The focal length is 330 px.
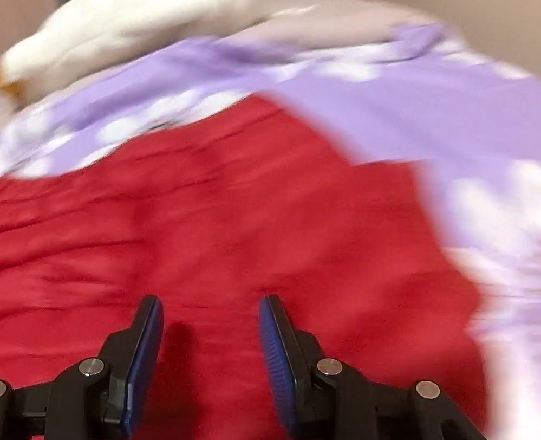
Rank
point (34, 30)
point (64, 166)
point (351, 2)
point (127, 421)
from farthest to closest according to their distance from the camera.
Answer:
point (34, 30)
point (351, 2)
point (64, 166)
point (127, 421)

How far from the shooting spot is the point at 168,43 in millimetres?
510

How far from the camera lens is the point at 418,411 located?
63 millimetres

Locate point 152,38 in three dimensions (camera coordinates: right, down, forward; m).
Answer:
(-0.193, -0.320, 0.493)

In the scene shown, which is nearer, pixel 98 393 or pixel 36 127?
pixel 98 393

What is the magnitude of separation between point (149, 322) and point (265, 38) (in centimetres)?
51.3

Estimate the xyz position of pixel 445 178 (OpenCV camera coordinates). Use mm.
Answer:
(144, -33, 244)

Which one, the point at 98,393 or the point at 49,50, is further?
the point at 49,50

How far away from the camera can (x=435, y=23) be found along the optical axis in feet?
1.633

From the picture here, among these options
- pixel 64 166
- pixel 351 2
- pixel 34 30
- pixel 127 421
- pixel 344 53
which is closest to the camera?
pixel 127 421

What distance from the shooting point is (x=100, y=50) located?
0.484 meters

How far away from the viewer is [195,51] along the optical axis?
0.475 metres

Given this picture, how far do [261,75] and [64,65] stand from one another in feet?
1.265

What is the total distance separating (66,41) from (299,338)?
65.8 centimetres

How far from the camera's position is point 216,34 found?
0.523 meters

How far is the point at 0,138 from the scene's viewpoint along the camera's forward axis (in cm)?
47.2

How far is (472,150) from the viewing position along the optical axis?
263 mm

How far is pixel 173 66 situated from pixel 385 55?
1.128 ft

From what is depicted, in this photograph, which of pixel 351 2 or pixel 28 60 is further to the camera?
pixel 351 2

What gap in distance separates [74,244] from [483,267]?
0.242 meters

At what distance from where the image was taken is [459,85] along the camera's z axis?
1.165 feet

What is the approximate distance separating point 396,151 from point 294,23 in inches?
15.10

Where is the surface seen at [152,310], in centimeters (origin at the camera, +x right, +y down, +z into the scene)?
(-3.7, 3.0, 10.1)
